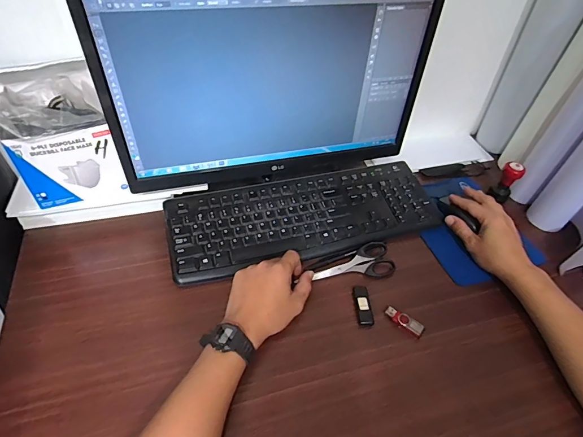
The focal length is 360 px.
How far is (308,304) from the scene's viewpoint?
51.8 cm

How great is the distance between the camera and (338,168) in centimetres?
69.0

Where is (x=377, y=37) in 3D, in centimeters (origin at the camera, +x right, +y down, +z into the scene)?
(11.3, -24.0, 48.3)

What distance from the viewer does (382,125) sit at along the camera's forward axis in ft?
1.95

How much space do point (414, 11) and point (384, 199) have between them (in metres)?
0.29

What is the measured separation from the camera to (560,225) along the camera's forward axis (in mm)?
654

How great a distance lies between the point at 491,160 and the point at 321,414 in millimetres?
635

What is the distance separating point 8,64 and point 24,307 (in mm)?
323

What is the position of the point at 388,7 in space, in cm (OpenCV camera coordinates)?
(12.4, -27.0, 46.7)

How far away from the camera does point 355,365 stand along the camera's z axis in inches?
17.94

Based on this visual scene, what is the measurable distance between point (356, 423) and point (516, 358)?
0.24 metres

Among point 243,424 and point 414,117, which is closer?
point 243,424

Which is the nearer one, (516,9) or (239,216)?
(239,216)

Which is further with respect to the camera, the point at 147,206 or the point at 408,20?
the point at 147,206

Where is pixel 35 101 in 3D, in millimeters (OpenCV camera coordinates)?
(-345, -157, 492)

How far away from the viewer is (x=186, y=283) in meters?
0.52

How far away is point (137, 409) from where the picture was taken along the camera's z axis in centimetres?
41.3

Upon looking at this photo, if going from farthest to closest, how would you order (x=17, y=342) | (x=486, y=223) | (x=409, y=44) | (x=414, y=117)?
1. (x=414, y=117)
2. (x=486, y=223)
3. (x=409, y=44)
4. (x=17, y=342)

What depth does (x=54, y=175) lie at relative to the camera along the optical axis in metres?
0.51

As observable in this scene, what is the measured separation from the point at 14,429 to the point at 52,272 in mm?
213

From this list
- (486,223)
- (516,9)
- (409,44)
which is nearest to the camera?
(409,44)

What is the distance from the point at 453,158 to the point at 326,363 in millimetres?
640

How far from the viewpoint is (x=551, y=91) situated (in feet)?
2.10
